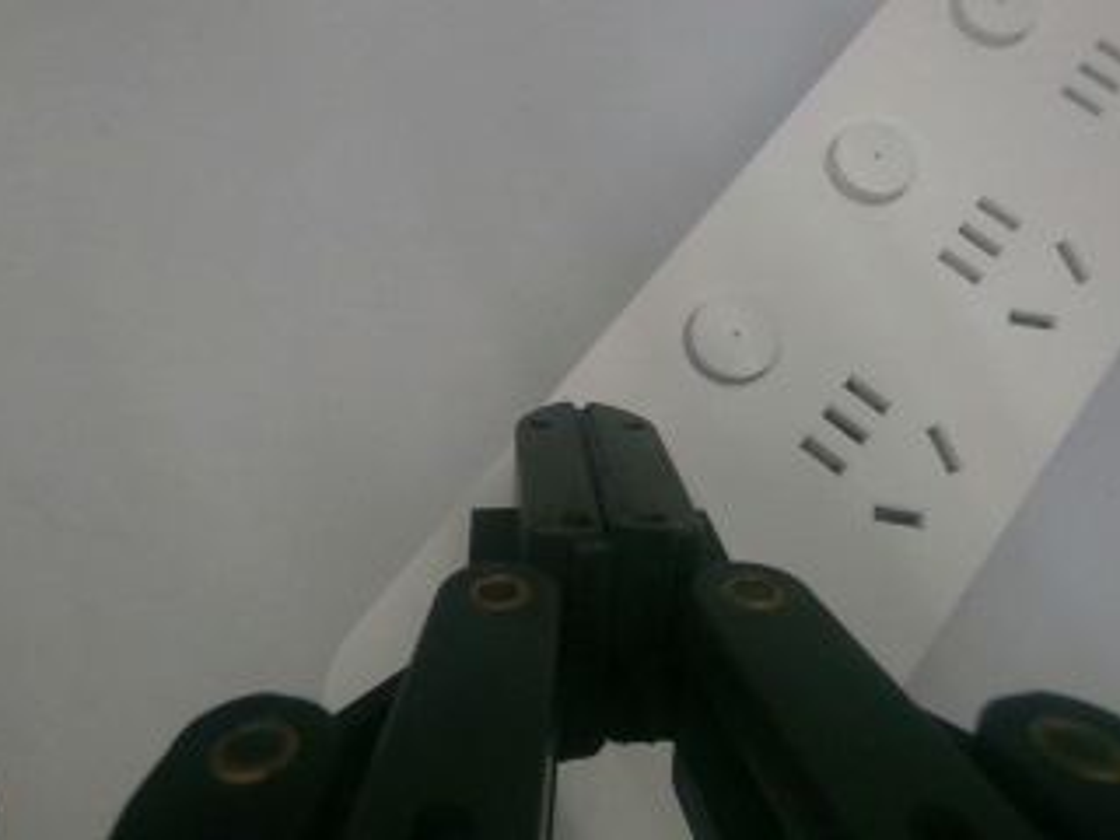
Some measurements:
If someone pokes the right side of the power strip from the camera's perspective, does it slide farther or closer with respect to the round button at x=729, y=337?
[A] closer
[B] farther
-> A
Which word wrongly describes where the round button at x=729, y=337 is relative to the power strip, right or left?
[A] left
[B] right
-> B
